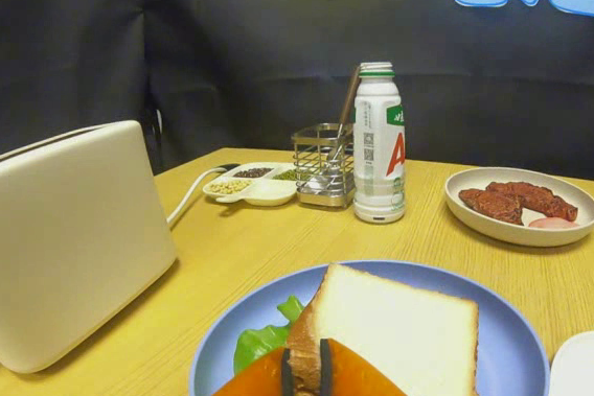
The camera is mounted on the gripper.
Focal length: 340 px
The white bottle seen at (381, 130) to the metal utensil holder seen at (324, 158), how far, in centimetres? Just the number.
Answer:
11.0
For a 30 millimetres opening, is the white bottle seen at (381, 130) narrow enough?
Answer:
No
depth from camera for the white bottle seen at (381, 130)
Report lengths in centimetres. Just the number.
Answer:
34.0
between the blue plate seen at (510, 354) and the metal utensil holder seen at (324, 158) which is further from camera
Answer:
metal utensil holder
